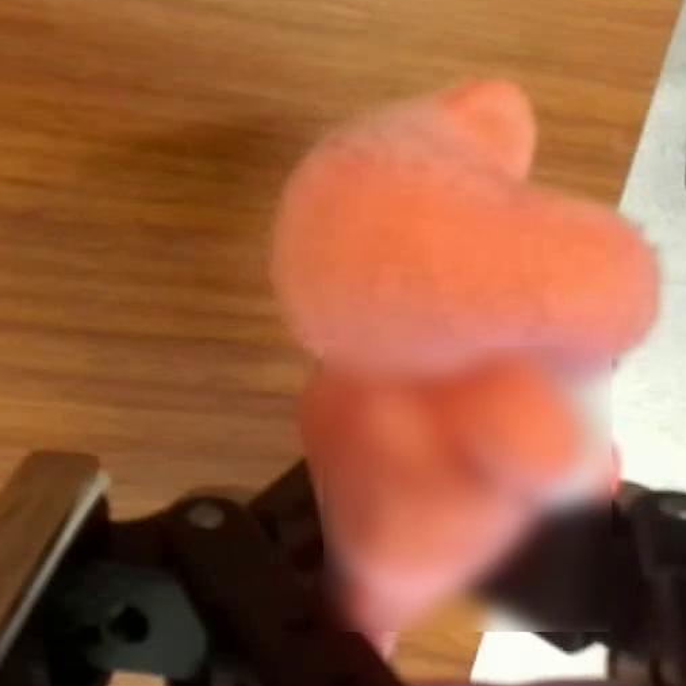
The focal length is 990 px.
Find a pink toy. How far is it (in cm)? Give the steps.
Pixel: (466, 282)
Edge pixels: (422, 98), (522, 538)
Size in pixels = sqrt((522 - 422)^2 + (538 - 98)^2) = 451 px
Real size ≈ 6.1 cm
Depth = focal length * real size / size in pixels = 990 * 6.1 / 451 = 13.4 cm
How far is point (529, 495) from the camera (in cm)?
12.5
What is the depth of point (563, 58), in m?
0.182
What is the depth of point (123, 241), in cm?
17.6
